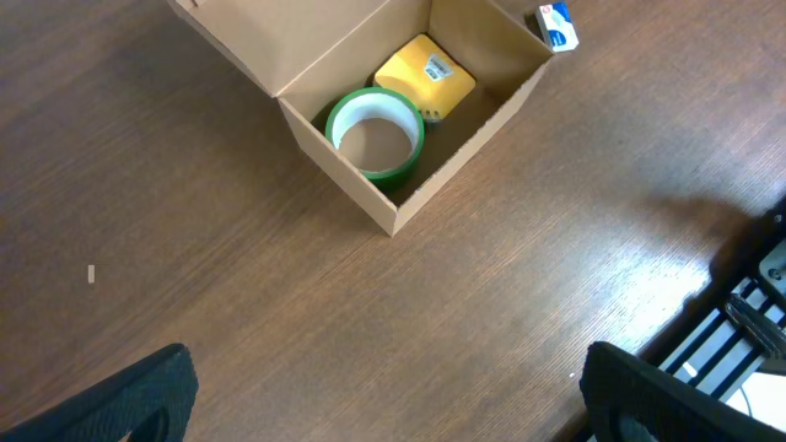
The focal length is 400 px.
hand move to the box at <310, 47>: Left 69 millimetres; up 57 millimetres; forward 283 millimetres.
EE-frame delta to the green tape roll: Left 23 millimetres; up 5 millimetres; forward 327 millimetres.
